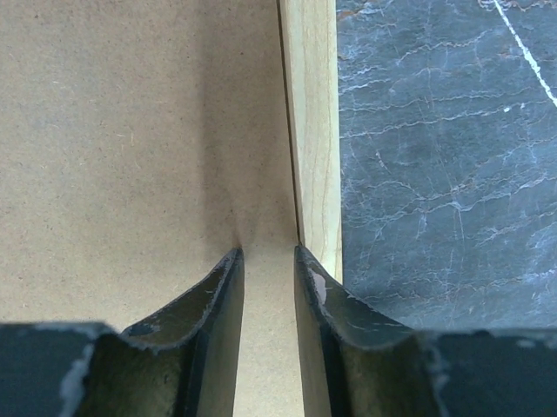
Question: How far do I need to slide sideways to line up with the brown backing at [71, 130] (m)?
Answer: To be in line with the brown backing at [71, 130], the fingertips should slide 0.061 metres left.

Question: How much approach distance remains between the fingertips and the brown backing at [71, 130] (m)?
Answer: The gripper's remaining advance to be level with the brown backing at [71, 130] is 0.014 metres.

